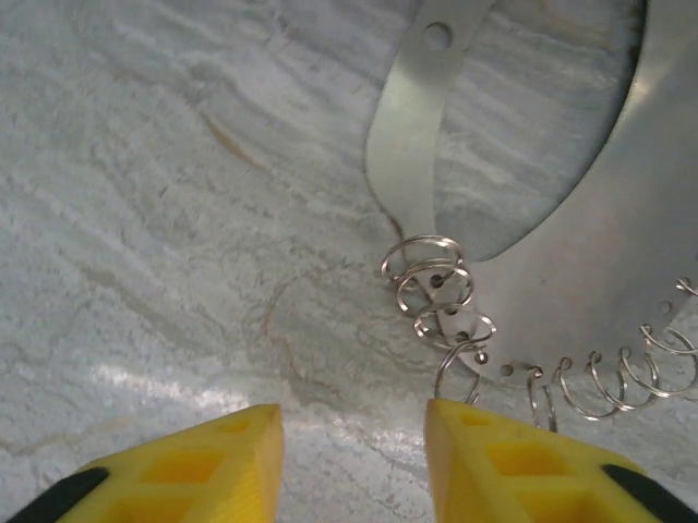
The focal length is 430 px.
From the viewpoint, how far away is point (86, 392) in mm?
130

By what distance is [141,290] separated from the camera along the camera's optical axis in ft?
0.43

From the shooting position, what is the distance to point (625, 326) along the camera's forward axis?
0.14 m

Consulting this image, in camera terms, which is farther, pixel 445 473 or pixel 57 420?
pixel 57 420

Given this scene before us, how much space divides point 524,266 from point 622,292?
3.4 cm

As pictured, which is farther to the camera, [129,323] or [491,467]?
[129,323]

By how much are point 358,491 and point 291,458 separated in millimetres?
24

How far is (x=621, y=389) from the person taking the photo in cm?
13.9

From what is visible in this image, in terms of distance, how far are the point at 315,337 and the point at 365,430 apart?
3.4 centimetres

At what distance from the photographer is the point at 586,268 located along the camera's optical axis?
13.7 cm

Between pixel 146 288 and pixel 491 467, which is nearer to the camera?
pixel 491 467

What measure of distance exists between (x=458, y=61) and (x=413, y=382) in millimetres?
102

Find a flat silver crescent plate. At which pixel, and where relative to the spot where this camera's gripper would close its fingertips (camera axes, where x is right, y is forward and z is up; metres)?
(594, 272), offset (0.078, 0.043, 0.032)

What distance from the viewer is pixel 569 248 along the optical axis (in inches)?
5.35

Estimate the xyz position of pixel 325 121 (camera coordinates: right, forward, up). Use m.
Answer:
(-0.008, 0.130, 0.043)

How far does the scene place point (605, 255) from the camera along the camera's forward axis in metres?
0.14

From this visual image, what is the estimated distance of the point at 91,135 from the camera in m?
0.13

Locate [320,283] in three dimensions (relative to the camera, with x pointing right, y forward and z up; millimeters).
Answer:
(-9, 132, -7)
